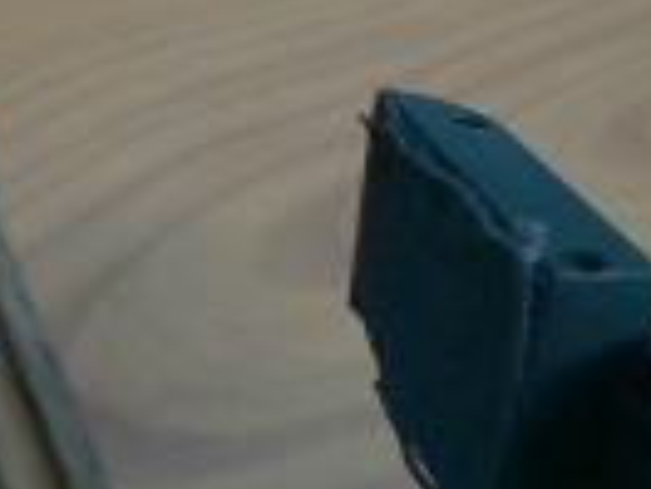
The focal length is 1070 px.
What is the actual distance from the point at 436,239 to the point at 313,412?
0.082m

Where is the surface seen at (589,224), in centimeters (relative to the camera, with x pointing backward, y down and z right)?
(-8.6, -0.2, 1.9)

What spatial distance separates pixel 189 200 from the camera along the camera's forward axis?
18.3 centimetres

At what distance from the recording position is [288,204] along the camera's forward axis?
0.189 m

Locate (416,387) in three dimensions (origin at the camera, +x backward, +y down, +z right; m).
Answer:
(-0.099, 0.012, 0.007)

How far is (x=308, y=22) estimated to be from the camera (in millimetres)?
213

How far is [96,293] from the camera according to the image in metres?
0.169

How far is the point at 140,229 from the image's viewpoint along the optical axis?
177mm

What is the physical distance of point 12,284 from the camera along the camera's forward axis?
164mm

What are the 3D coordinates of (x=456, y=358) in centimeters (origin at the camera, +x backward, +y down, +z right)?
(-9.1, 0.9, 1.0)

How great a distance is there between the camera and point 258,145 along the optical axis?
0.636 ft

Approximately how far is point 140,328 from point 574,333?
0.098m

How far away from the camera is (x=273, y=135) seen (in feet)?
0.644

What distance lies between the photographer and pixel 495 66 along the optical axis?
22.3 cm

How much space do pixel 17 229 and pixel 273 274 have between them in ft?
0.141

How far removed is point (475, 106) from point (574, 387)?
0.138 meters

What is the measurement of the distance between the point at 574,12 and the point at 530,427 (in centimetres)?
17.0
